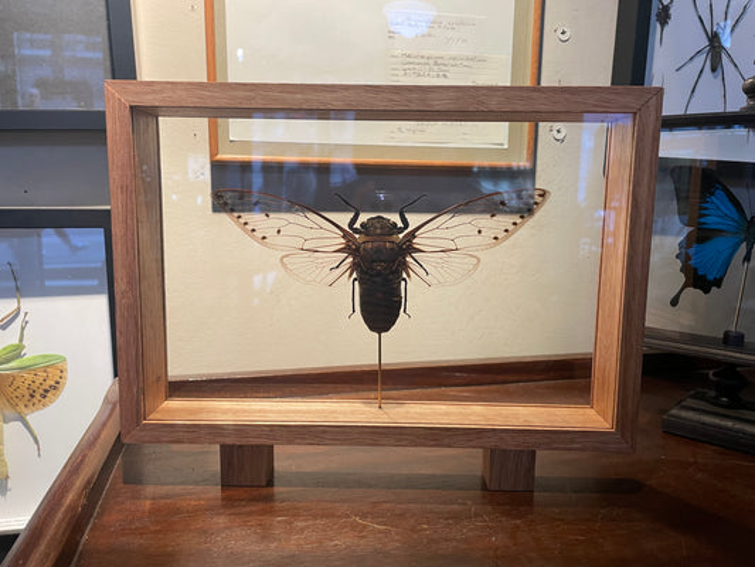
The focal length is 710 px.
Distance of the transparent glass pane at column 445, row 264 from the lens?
Estimated at 15.0 in.
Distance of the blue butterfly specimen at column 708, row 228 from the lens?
Estimated at 17.3 in.
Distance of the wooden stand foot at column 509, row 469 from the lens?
Estimated at 15.2 in.
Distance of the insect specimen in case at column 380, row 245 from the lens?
Estimated at 14.8 in.
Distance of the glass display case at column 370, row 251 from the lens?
Estimated at 14.8 in.
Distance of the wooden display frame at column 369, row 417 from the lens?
Estimated at 14.7 in.
